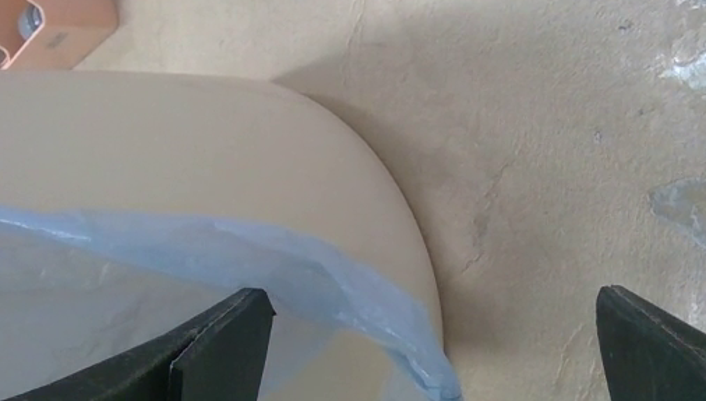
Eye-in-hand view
Prompt: What depth does the camera see the surface at <436, 116> at (metres)?
Response: about 0.229 metres

Prompt: The surface at <81, 308> and the surface at <606, 232>: how much farther off is the second one (metres)?
Response: about 0.051 metres

Prompt: How much distance lies between the surface at <494, 91> and the surface at <606, 232>, point to point (metres)?
Response: about 0.062 metres

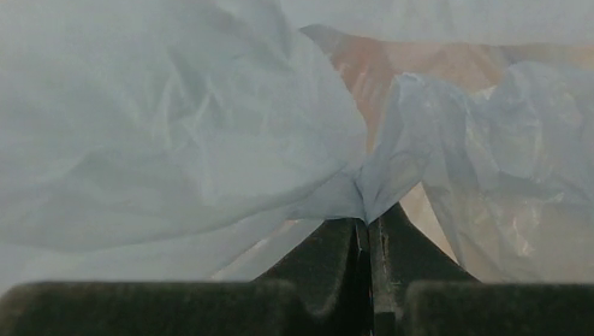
Prompt: What depth does the camera see the surface at <521, 118> at (metres)?
Response: about 0.114 metres

Prompt: The surface at <551, 316> and the surface at <339, 243>: how much farther off is the second one (metres)?
Response: about 0.065 metres

Prompt: How much distance lies between the surface at <521, 118> and the surface at <186, 298>, point to point (metres)?
Response: about 0.099 metres

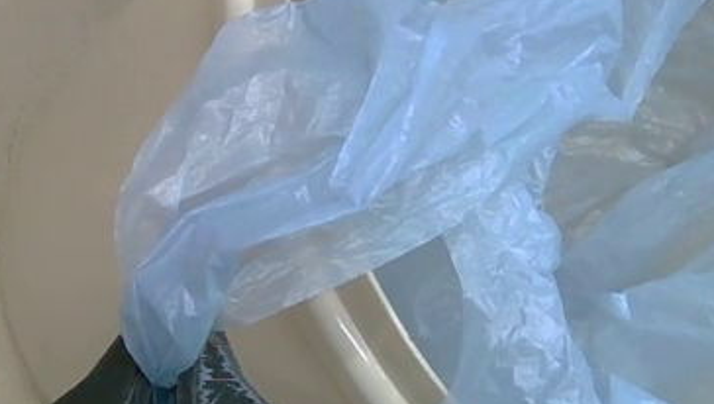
Prompt: What depth does the camera see the surface at <444, 199> at (metres)?
Response: about 0.138 metres

Prompt: The surface at <410, 381> and the surface at <34, 330>: how much farther off is the second one (metres)?
Response: about 0.154 metres

Prompt: How much distance lies between the surface at <687, 322> and the surface at <444, 199>, point to point (metres)?
Response: about 0.162 metres

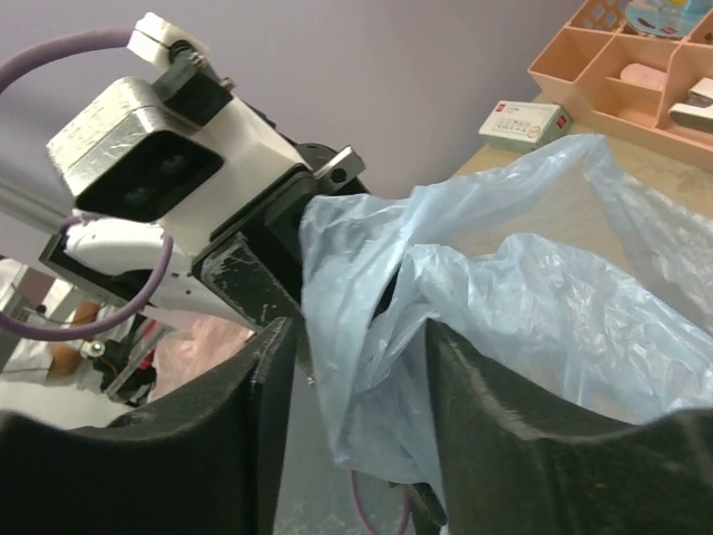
Prompt: What depth does the camera see the surface at <264, 107> at (metres)?
Response: about 0.651 metres

Prompt: The surface at <337, 157> and the surface at <699, 61>: how much farther off is the second one (metres)?
Response: about 0.238 metres

Prompt: How much distance lies between the surface at <303, 422> and the surface at <479, 223>, point to point (metres)?
Response: about 0.619 metres

